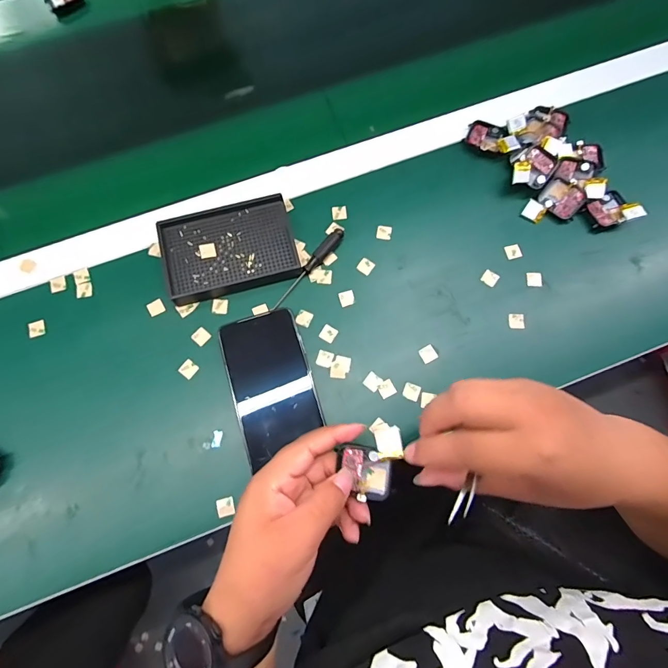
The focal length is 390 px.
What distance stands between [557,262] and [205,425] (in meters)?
0.40

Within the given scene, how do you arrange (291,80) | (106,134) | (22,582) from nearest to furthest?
(22,582) → (106,134) → (291,80)

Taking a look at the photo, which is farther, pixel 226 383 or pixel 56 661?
pixel 56 661

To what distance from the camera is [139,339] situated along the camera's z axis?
408 millimetres

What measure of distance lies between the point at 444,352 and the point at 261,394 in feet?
0.62

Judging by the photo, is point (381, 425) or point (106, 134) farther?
point (106, 134)

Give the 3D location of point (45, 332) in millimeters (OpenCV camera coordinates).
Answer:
(-301, -2, 408)

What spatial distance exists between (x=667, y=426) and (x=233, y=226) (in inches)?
48.22

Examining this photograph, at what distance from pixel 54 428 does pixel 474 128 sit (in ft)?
1.82

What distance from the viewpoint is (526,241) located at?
0.43m

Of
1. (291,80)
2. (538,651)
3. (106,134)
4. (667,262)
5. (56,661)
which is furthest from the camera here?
(291,80)

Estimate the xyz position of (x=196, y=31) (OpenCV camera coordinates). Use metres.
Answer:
(-0.351, -0.772, 0.998)

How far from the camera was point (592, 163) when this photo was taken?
43.1cm

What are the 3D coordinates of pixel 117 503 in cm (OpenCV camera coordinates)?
(-20.1, 15.7, 36.3)

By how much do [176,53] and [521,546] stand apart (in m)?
1.28

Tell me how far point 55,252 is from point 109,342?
0.410 ft

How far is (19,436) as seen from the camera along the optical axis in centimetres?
38.0

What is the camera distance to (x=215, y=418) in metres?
0.38

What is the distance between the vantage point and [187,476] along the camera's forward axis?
371 millimetres

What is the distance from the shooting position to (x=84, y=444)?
14.86 inches

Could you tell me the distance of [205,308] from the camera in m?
0.41

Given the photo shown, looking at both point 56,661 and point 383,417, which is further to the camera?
point 56,661

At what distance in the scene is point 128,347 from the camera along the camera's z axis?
1.332ft
